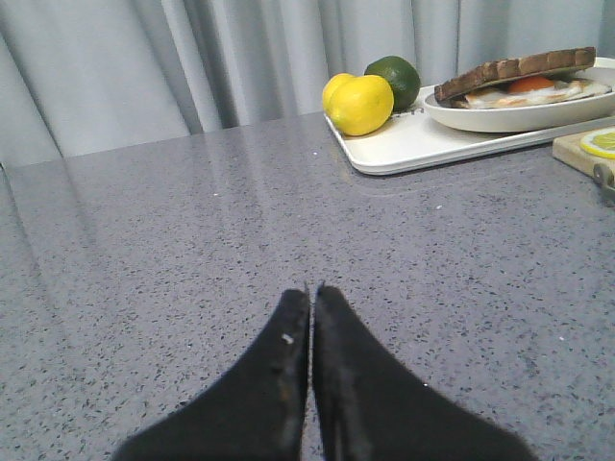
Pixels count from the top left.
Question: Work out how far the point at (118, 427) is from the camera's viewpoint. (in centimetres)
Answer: roughly 20.6 cm

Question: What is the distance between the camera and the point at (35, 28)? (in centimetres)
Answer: roughly 63.4 cm

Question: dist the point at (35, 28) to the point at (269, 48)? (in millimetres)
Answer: roughly 314 mm

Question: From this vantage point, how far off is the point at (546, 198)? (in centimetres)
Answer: roughly 32.6 cm

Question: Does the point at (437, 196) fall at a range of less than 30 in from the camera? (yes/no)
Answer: yes

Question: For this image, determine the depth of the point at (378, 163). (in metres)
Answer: roughly 0.406 m

